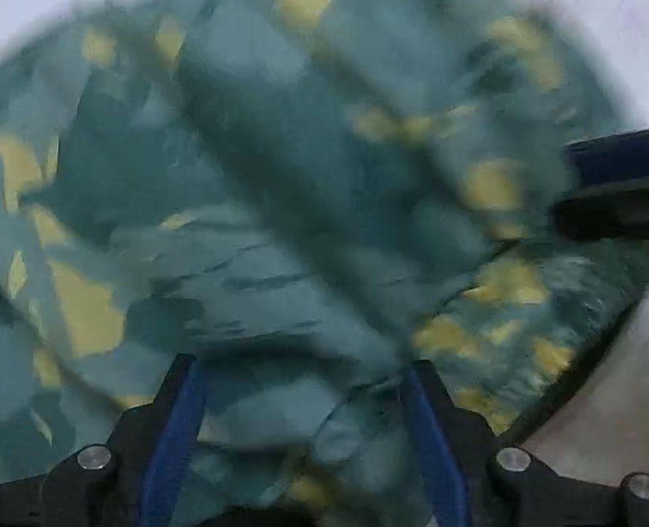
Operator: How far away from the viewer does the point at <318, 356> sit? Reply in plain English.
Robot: Relative to the camera, the point at <318, 356> sits at a depth of 11.8 centimeters.
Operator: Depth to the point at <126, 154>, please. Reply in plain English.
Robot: In camera coordinates, the point at <126, 154> has a depth of 12.4 centimeters.
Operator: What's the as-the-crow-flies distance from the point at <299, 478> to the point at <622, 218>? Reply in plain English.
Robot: Going straight from the point at <299, 478> to the point at <622, 218> covers 12.1 centimeters.
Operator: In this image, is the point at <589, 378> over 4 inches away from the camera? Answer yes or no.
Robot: yes
